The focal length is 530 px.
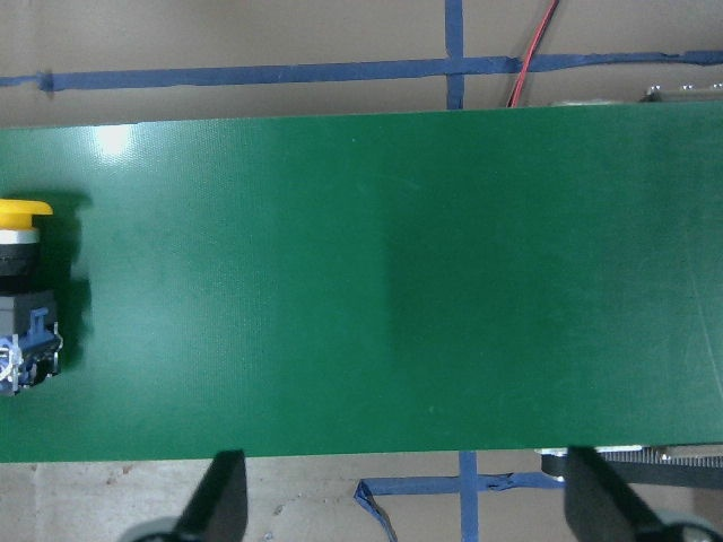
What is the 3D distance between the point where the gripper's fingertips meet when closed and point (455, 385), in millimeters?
79

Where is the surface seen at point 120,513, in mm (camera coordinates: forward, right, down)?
(307, -143, 142)

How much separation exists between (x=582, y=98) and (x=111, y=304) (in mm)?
273

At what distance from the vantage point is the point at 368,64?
302mm

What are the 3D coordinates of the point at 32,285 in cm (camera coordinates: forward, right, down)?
(23.5, -14.9, 0.6)

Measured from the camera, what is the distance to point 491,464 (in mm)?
305

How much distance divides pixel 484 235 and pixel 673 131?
0.095m

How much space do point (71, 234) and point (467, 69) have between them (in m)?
0.225

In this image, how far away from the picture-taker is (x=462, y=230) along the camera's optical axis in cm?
23.3

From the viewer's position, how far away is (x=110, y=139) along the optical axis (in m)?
0.233

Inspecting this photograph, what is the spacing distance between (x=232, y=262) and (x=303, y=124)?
2.71 inches

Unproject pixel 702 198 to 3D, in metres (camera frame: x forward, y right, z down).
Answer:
(0.231, 0.149, -0.032)

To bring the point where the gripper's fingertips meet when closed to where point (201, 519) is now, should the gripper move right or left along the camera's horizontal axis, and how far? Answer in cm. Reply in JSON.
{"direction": "left", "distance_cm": 4.6}

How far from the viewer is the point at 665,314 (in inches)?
9.14

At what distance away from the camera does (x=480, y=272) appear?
233mm

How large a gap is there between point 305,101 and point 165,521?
0.847ft

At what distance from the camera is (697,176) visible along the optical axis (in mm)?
231

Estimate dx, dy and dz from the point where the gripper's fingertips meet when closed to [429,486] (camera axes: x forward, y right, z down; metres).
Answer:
(0.145, 0.027, 0.067)

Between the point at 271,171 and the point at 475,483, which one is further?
the point at 475,483

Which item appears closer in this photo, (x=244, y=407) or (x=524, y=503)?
(x=244, y=407)

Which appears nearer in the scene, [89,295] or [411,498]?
[89,295]

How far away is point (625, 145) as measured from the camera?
230 mm

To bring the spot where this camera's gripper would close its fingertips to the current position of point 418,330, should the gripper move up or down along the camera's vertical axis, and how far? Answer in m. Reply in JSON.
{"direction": "up", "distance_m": 0.031}

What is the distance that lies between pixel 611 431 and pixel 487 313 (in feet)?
0.247

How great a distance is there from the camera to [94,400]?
0.237m
